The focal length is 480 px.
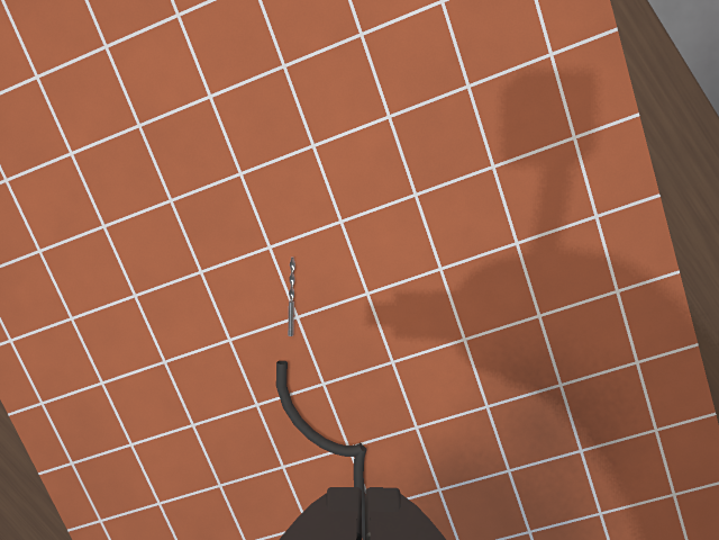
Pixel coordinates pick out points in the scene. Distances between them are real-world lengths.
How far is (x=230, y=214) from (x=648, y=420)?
0.943 feet

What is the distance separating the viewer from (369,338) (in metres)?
0.301

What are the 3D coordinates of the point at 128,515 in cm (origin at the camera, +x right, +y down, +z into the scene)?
(-16.2, 17.2, 33.8)

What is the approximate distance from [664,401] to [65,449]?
0.394 m

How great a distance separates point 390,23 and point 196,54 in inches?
4.41

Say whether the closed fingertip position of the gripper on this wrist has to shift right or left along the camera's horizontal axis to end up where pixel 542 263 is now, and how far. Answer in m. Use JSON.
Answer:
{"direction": "right", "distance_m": 0.107}

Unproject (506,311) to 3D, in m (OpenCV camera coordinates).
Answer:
(0.089, 0.025, 0.292)

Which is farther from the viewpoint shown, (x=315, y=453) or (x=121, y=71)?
(x=315, y=453)

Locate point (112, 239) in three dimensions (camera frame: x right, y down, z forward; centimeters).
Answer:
(-15.4, -1.9, 30.1)

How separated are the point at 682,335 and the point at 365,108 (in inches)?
9.09

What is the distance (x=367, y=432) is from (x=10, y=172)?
0.276 meters

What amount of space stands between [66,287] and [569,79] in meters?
0.327

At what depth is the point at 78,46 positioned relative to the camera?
0.919ft

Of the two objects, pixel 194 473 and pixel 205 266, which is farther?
pixel 194 473

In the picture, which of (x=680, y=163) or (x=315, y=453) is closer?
(x=680, y=163)

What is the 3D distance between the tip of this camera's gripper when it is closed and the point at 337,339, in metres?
0.171

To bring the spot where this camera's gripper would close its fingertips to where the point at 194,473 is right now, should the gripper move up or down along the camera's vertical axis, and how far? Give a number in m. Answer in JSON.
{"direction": "down", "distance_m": 0.071}

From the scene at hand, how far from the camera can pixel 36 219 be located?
0.990 feet

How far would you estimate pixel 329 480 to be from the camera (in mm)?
322

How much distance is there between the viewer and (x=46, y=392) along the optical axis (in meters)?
0.324

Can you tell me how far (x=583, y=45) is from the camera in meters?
0.262

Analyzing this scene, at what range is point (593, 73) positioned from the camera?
264mm

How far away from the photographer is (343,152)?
0.281 m

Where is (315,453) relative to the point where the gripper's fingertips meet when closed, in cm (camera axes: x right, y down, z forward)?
(-3.0, 5.5, 18.5)

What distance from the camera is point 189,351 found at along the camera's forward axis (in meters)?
0.311
